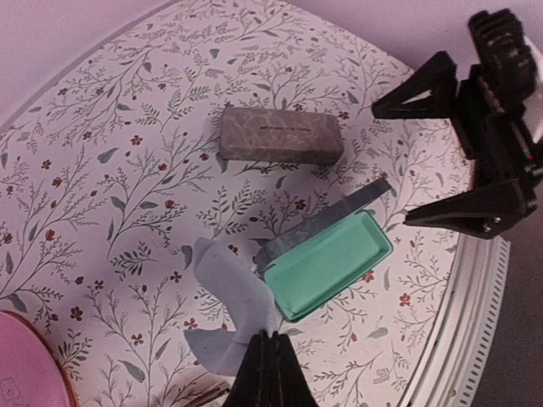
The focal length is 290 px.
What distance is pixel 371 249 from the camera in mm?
348

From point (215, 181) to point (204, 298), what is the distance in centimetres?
14.2

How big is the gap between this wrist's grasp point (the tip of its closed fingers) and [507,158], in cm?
17.4

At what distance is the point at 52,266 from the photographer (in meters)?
0.273

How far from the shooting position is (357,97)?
0.463 metres

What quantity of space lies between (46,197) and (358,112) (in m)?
0.485

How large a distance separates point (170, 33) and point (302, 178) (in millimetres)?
380

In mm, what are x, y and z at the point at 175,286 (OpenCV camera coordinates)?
(-102, 95, 295)

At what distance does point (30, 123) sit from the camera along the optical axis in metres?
0.345

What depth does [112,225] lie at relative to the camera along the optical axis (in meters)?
0.309

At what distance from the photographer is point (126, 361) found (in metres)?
0.250

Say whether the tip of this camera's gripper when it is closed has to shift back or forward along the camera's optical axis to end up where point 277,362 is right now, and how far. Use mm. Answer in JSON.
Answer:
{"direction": "back", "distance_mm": 20}

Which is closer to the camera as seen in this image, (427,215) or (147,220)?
(427,215)

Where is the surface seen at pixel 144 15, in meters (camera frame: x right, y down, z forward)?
(-0.262, -0.387, 0.486)

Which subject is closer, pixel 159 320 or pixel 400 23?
pixel 159 320

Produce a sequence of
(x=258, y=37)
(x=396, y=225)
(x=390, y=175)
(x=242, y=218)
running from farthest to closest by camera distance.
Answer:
(x=258, y=37) → (x=390, y=175) → (x=396, y=225) → (x=242, y=218)

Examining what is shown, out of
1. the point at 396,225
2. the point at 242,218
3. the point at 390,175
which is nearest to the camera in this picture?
the point at 242,218

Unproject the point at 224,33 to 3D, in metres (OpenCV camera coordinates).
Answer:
(-0.085, -0.316, 0.485)

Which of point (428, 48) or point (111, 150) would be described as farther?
point (428, 48)

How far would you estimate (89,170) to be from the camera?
332mm

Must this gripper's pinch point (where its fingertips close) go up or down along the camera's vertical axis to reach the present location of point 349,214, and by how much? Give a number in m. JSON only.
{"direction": "up", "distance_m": 0.037}

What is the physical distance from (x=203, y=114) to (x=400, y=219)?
315mm

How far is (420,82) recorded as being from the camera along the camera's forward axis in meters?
0.191

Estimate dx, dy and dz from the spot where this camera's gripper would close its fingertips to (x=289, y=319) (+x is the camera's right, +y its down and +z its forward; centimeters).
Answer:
(2.2, 7.7, 19.9)

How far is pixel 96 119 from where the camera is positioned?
36.5 cm

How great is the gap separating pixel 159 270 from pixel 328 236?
0.200 m

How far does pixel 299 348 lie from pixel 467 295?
265 millimetres
